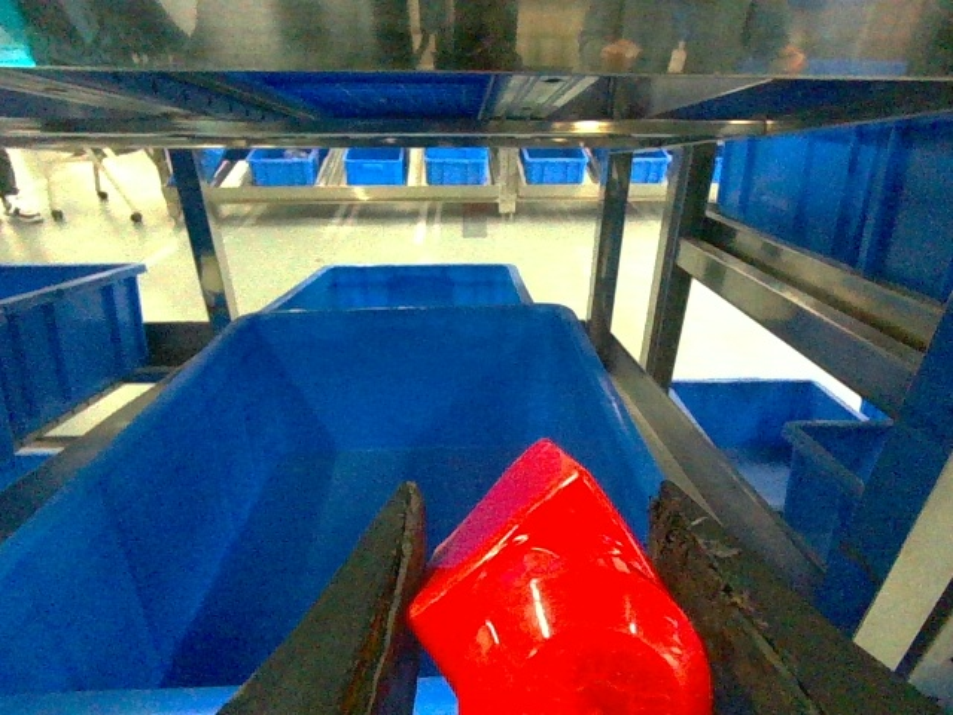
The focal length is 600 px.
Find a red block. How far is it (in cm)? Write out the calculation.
Location: (559, 598)
Edge pixels: (453, 688), (649, 561)
Span in the image = √((649 - 453)² + (688 - 561)²) = 234 px
Actual span ≈ 2.9 cm
Depth = focal length × actual span / span in the image = 600 × 2.9 / 234 = 7.4 cm
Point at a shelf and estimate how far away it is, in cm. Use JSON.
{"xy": [655, 298], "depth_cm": 100.4}
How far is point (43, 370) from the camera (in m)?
0.79
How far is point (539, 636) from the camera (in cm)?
7.0
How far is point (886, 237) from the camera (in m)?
0.58
